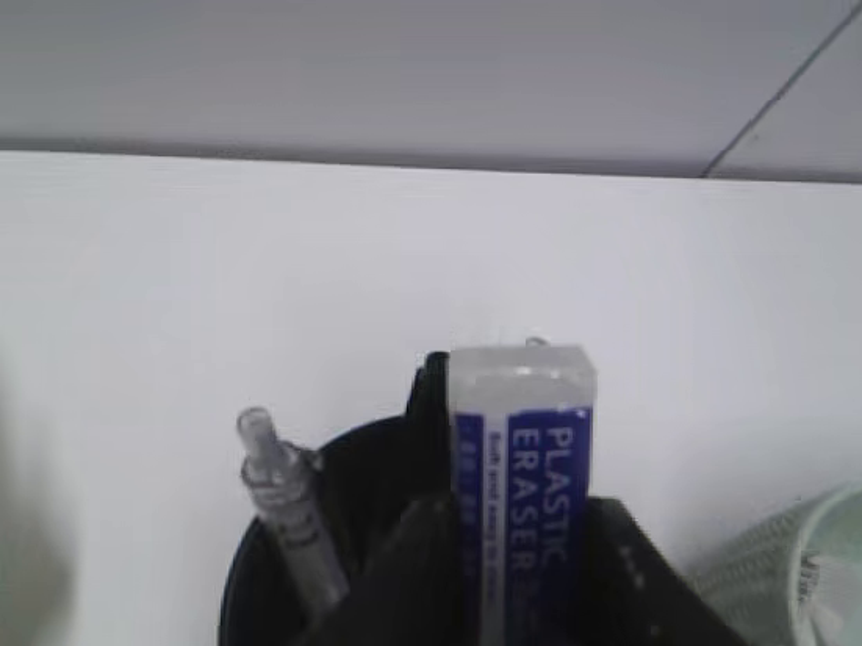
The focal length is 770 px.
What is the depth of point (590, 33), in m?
0.270
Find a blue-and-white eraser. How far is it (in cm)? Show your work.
Pixel: (521, 504)
Edges: (460, 510), (583, 507)
Apparent size = √((583 − 460)² + (510 − 507)²) = 123 px
Actual size ≈ 1.7 cm
Distance from the camera = focal length × actual size ÷ apparent size = 770 × 1.7 ÷ 123 = 10.6 cm
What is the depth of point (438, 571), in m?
0.095
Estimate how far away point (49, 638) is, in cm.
22.4
